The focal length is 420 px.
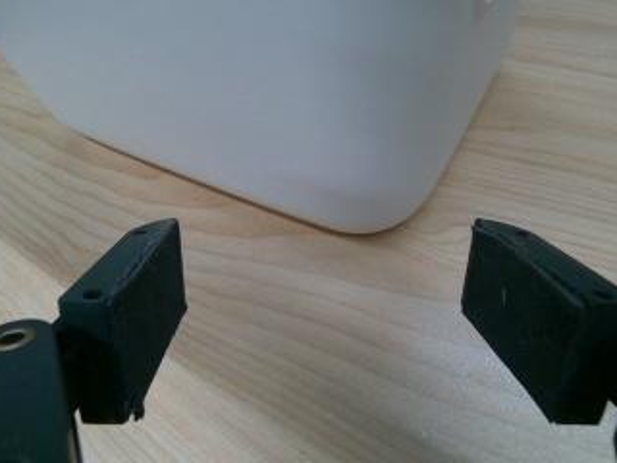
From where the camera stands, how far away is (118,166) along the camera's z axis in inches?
9.66

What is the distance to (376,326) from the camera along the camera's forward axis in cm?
16.6

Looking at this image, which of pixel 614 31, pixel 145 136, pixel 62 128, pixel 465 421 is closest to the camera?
pixel 465 421

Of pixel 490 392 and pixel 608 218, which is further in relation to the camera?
pixel 608 218

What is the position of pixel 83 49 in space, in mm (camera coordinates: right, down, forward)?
(-95, -77, 172)

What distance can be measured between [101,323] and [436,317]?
0.432 feet

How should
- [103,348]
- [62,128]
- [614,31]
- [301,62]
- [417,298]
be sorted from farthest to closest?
[62,128]
[614,31]
[417,298]
[301,62]
[103,348]

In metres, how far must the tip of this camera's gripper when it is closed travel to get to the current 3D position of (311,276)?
0.072

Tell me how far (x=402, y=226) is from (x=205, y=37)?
113 millimetres

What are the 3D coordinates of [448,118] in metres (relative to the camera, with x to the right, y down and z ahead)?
(0.050, -0.041, 0.152)

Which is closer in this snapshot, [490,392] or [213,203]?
[490,392]

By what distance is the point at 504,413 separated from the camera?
0.142 meters

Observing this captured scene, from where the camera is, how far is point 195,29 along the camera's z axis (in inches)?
5.07

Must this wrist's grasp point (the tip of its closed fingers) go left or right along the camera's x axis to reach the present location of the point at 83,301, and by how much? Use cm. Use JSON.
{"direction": "left", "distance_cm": 3.9}

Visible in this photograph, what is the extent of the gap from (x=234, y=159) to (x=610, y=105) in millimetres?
190

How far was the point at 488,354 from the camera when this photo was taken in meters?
0.154

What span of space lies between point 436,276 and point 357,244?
0.120ft

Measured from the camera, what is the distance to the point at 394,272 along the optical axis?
179 millimetres

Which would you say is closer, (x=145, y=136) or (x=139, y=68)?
(x=139, y=68)

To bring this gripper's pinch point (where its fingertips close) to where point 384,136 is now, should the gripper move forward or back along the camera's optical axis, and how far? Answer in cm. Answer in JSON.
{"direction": "forward", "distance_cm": 1.9}

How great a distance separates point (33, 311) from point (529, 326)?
0.207 metres

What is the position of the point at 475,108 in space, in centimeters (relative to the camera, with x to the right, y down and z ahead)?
(8.1, -6.0, 20.8)

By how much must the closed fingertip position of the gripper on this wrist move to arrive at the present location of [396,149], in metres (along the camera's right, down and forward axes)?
(0.025, -0.033, 0.026)

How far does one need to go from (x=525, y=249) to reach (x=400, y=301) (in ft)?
0.295

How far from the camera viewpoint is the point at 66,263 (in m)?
0.208

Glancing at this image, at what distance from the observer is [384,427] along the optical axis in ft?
0.475

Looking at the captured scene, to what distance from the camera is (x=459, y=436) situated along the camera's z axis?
0.459 feet
